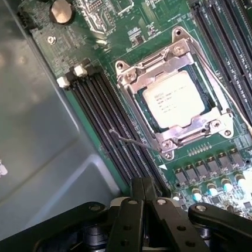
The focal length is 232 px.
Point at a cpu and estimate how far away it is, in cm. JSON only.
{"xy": [174, 105], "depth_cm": 19.5}
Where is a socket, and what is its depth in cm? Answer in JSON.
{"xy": [169, 61], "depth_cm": 18.7}
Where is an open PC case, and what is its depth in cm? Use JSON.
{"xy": [7, 88], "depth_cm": 16.8}
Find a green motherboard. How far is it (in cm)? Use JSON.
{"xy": [131, 5], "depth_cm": 19.0}
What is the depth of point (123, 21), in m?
0.195
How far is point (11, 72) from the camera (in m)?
0.178
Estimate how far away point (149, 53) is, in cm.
19.7
